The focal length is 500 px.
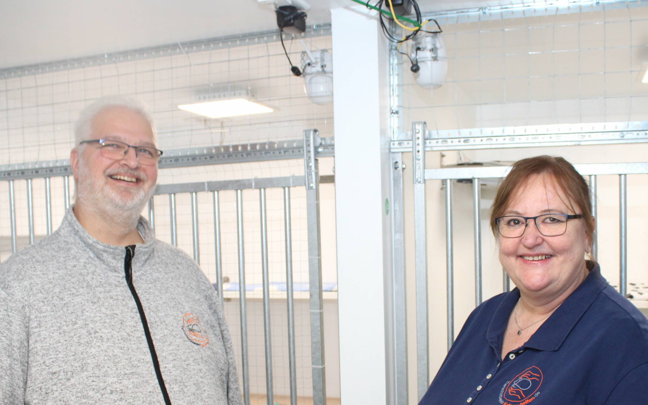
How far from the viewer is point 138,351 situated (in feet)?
4.55

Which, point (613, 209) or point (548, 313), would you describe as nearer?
point (548, 313)

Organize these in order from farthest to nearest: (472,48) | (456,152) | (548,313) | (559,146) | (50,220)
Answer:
(456,152)
(472,48)
(50,220)
(559,146)
(548,313)

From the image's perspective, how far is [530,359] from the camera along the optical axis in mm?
1226

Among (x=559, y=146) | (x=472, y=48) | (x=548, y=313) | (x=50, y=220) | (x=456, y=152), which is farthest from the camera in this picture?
(x=456, y=152)

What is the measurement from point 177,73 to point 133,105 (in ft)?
8.19

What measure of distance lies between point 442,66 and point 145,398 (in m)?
1.73

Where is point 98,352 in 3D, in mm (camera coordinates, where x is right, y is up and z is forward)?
(-593, -396, 1324)

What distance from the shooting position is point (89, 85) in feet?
14.0

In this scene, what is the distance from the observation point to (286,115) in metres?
5.07

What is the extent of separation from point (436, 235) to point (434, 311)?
0.62 metres

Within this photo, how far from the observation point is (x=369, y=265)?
2.15m

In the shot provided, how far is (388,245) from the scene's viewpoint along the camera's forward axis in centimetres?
225

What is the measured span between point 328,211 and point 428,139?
112 inches

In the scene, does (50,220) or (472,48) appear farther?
(472,48)

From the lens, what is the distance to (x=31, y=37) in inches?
104

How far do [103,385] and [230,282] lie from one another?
367 cm

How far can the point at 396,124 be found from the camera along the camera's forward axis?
229 centimetres

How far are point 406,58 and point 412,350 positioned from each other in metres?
2.17

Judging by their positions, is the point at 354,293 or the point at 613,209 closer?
the point at 354,293

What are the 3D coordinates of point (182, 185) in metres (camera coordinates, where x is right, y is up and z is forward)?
(-0.69, 0.08, 2.46)

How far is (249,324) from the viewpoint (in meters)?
5.16

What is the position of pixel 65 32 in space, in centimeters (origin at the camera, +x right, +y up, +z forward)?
(-132, 87, 257)
